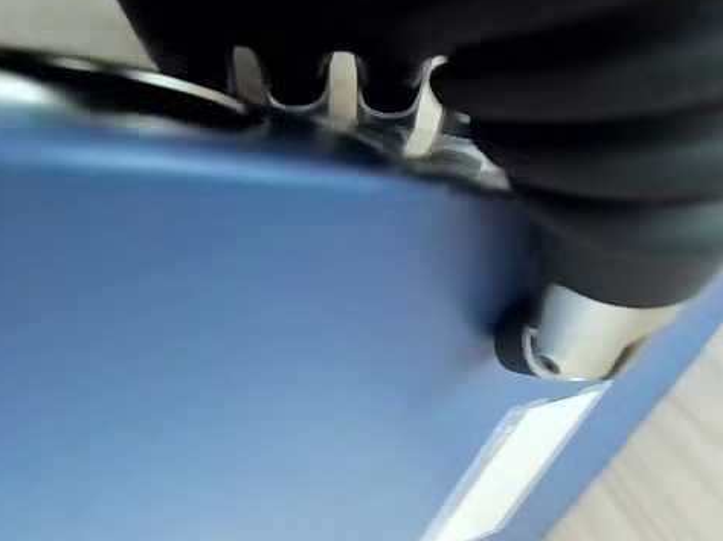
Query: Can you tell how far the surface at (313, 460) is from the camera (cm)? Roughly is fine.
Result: Approximately 9 cm
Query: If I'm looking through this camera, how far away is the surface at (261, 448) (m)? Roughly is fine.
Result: Approximately 0.08 m
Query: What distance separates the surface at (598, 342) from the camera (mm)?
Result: Approximately 85 mm
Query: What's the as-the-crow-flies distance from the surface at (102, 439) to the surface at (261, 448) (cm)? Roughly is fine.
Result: Approximately 3 cm
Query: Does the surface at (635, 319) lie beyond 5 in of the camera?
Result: No
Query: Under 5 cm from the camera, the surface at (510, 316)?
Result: No
